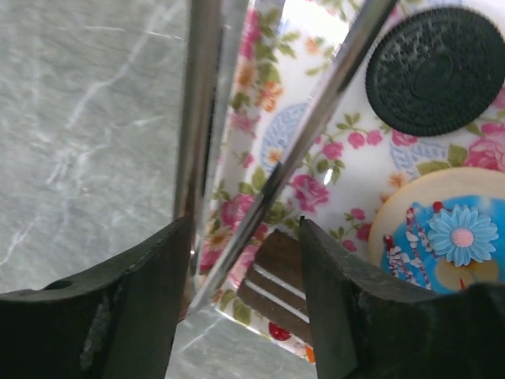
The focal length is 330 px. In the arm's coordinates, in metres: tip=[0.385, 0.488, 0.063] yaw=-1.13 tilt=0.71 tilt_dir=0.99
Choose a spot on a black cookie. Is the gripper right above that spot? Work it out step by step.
Black cookie: pixel (437, 69)
Spot straight below the gripper: (262, 209)
Error right in the picture ≈ 0.070 m
Error up in the picture ≈ 0.066 m
Picture right, in the arm's axes = (cos(yaw), sin(yaw)) = (cos(-1.13), sin(-1.13)) = (0.427, -0.904)
Picture up, in the arm's axes = (-sin(yaw), cos(yaw)) = (0.904, 0.427)
Move = error right × picture right + error up × picture up = 0.070 × (0.427, -0.904) + 0.066 × (0.904, 0.427) = (0.090, -0.035) m
Target = tip + move = (0.385, 0.488) + (0.090, -0.035) = (0.475, 0.453) m
Distance to move = √(0.090² + (-0.035)²) = 0.097 m
Lined up (within 0.02 m)? 0.097 ≥ 0.02, so no
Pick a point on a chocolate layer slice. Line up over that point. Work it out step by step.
Chocolate layer slice: pixel (275, 278)
Spot straight below the gripper: (262, 209)
Error right in the picture ≈ 0.013 m
Error up in the picture ≈ -0.028 m
Picture right, in the arm's axes = (cos(yaw), sin(yaw)) = (cos(-1.13), sin(-1.13)) = (0.427, -0.904)
Picture up, in the arm's axes = (-sin(yaw), cos(yaw)) = (0.904, 0.427)
Move = error right × picture right + error up × picture up = 0.013 × (0.427, -0.904) + (-0.028) × (0.904, 0.427) = (-0.020, -0.024) m
Target = tip + move = (0.385, 0.488) + (-0.020, -0.024) = (0.365, 0.464) m
Distance to move = √((-0.020)² + (-0.024)²) = 0.031 m
Lined up already (within 0.02 m)? 0.031 ≥ 0.02, so no
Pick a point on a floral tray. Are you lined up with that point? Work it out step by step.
Floral tray: pixel (351, 159)
Spot straight below the gripper: (262, 209)
Error right in the picture ≈ 0.040 m
Error up in the picture ≈ 0.026 m
Picture right, in the arm's axes = (cos(yaw), sin(yaw)) = (cos(-1.13), sin(-1.13)) = (0.427, -0.904)
Picture up, in the arm's axes = (-sin(yaw), cos(yaw)) = (0.904, 0.427)
Move = error right × picture right + error up × picture up = 0.040 × (0.427, -0.904) + 0.026 × (0.904, 0.427) = (0.041, -0.025) m
Target = tip + move = (0.385, 0.488) + (0.041, -0.025) = (0.426, 0.463) m
Distance to move = √(0.041² + (-0.025)²) = 0.048 m
Lined up (within 0.02 m)? 0.048 ≥ 0.02, so no
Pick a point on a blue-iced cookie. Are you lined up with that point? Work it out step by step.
Blue-iced cookie: pixel (439, 235)
Spot straight below the gripper: (262, 209)
Error right in the picture ≈ 0.077 m
Error up in the picture ≈ 0.010 m (measured in the arm's xy plane; from this camera angle, the point appears below the landing spot)
Picture right, in the arm's axes = (cos(yaw), sin(yaw)) = (cos(-1.13), sin(-1.13)) = (0.427, -0.904)
Picture up, in the arm's axes = (-sin(yaw), cos(yaw)) = (0.904, 0.427)
Move = error right × picture right + error up × picture up = 0.077 × (0.427, -0.904) + 0.010 × (0.904, 0.427) = (0.042, -0.065) m
Target = tip + move = (0.385, 0.488) + (0.042, -0.065) = (0.427, 0.423) m
Distance to move = √(0.042² + (-0.065)²) = 0.077 m
Lined up (within 0.02 m)? 0.077 ≥ 0.02, so no
